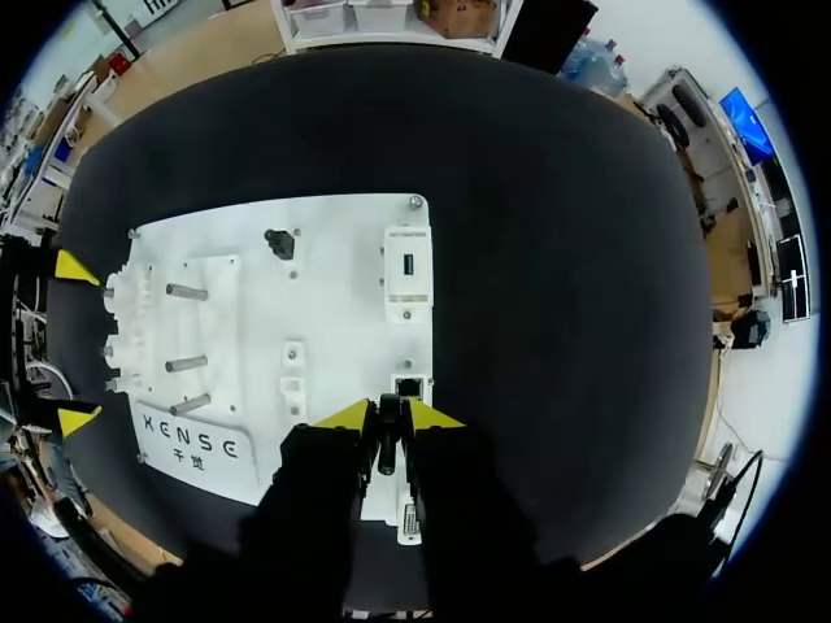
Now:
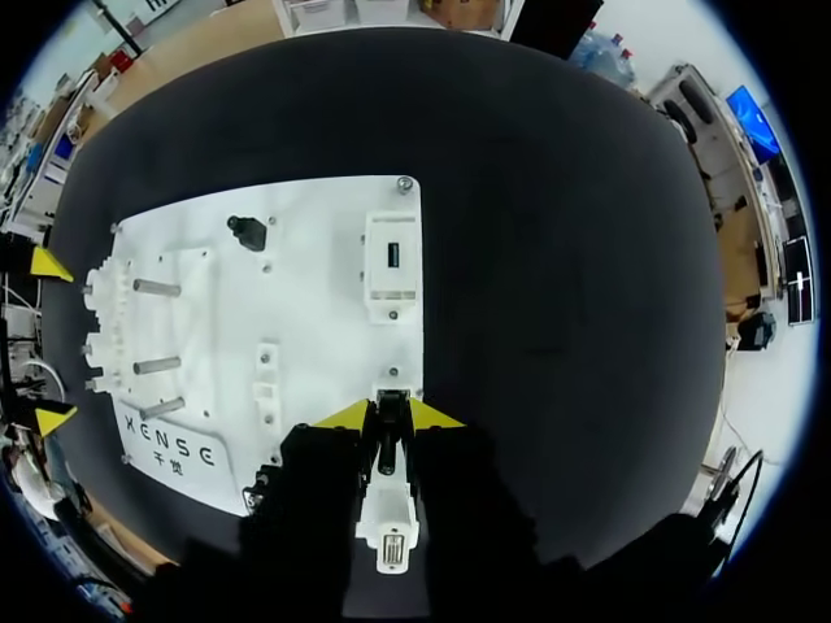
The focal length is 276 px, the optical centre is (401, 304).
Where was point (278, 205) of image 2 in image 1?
[301, 218]
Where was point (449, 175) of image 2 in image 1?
[453, 193]
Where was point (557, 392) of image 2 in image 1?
[549, 382]
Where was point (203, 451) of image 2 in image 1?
[226, 444]
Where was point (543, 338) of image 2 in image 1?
[536, 334]
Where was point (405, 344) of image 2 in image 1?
[417, 340]
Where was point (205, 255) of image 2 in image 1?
[233, 262]
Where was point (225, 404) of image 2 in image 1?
[251, 399]
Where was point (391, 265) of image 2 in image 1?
[406, 273]
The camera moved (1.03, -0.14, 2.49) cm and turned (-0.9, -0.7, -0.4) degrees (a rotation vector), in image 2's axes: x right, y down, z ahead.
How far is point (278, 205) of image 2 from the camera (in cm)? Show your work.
Match in image 1: (301, 218)
Lens distortion: too large to triangulate
Depth: about 15.5 cm
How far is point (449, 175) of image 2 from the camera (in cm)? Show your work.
Match in image 1: (453, 193)
Lens distortion: too large to triangulate
Depth: about 16.4 cm
